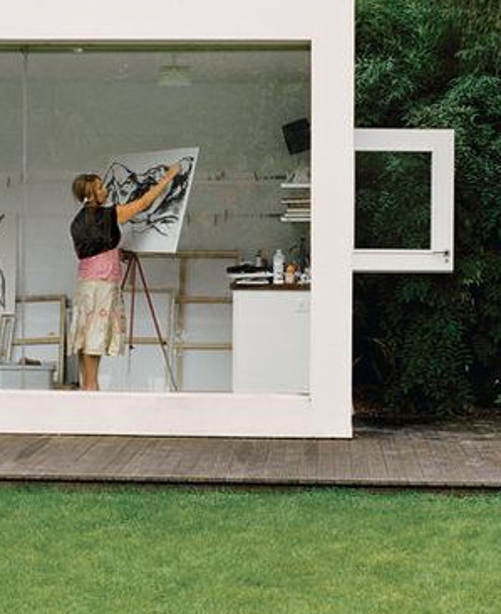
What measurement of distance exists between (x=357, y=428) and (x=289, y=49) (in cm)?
292

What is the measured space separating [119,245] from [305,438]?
6.97ft

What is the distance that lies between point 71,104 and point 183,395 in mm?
2405

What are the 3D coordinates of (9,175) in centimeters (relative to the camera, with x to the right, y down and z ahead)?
(-189, -104, 930)

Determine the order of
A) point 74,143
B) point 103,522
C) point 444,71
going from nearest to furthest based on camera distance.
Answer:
1. point 103,522
2. point 74,143
3. point 444,71

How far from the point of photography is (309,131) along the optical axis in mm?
8994

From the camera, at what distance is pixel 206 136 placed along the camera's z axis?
9145mm

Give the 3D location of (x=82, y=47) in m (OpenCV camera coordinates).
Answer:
(-1.26, -1.96, 8.89)

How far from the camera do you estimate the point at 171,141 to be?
9.17 metres

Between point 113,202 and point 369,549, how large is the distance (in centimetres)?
432

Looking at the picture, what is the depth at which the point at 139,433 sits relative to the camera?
868 cm

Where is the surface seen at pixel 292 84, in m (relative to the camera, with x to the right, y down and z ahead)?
(0.32, -1.70, 8.96)

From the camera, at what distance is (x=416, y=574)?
536 centimetres

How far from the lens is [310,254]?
8.70 m

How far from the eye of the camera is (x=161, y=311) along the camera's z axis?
9303 millimetres

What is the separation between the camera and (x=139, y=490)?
7021 mm

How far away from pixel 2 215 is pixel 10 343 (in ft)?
3.29

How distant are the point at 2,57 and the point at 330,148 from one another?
104 inches

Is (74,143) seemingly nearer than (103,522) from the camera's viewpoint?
No

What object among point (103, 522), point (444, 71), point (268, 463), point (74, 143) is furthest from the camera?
point (444, 71)

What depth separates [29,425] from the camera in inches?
346

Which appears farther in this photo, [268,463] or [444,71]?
[444,71]

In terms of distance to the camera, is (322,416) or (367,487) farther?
(322,416)
